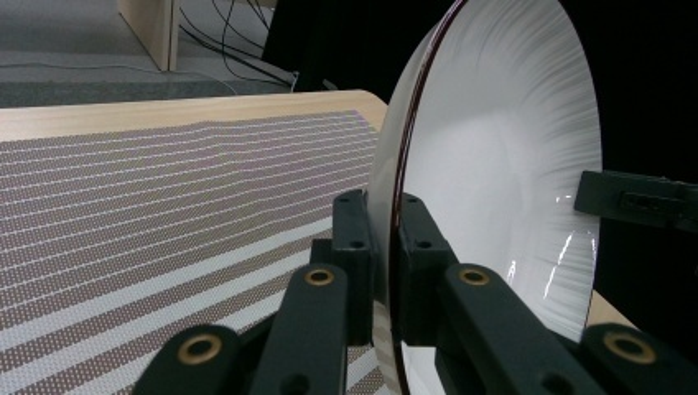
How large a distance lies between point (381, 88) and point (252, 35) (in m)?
1.130

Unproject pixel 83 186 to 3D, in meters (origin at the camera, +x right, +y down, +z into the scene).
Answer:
(-0.196, -0.008, 0.261)

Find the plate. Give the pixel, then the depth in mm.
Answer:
[502,165], 192 mm

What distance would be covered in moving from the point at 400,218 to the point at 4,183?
0.949 feet

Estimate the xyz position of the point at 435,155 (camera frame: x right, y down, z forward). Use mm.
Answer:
(41, -20, 168)

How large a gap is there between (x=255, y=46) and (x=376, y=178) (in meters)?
2.194

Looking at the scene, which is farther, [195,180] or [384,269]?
[195,180]

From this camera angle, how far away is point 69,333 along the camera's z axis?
19.4cm

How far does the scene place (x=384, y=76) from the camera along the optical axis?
1.372m

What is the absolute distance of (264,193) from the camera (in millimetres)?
326

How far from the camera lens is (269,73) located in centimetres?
188.2

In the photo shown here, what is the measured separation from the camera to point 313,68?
153.2cm

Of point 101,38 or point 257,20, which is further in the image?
point 257,20

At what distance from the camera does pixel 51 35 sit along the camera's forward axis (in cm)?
149.9

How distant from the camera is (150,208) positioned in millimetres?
270

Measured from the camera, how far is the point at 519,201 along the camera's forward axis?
0.197 meters

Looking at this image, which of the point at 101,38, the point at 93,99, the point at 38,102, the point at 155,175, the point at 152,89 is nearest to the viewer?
the point at 155,175

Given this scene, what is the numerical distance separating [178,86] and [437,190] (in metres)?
1.662
